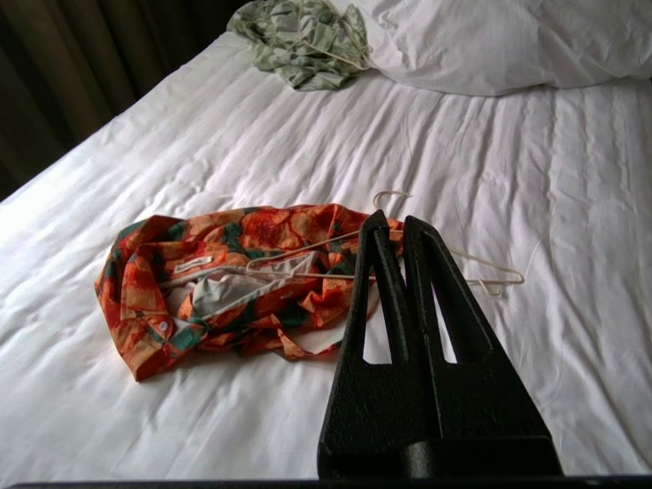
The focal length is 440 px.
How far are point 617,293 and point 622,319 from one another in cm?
4.5

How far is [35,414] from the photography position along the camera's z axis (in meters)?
0.558

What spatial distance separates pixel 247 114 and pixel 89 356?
602mm

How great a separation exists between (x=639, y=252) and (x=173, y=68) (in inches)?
70.17

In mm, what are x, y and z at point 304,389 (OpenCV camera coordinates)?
(-26, 180, 552)

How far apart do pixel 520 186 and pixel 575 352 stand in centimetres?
33.6

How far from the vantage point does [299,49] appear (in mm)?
1094

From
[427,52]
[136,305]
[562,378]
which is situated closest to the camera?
[562,378]

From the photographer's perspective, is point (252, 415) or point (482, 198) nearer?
point (252, 415)

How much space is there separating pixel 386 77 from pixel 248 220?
0.597m

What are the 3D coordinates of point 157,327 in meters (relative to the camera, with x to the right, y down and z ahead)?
(-0.214, 0.106, 0.586)

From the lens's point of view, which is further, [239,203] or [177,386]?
[239,203]

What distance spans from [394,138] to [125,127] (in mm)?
577

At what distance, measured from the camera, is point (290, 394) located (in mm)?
549

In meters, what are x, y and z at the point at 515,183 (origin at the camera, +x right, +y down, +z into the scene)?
(0.345, -0.112, 0.777)

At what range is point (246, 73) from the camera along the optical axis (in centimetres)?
112.7

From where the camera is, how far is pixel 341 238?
0.681 m

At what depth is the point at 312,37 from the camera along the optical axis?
1103mm

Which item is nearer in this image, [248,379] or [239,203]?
[248,379]

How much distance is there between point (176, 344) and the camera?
0.573m

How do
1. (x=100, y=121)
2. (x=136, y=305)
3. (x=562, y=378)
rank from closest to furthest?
1. (x=562, y=378)
2. (x=136, y=305)
3. (x=100, y=121)

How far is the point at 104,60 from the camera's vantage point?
5.052 feet

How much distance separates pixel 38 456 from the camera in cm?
52.4
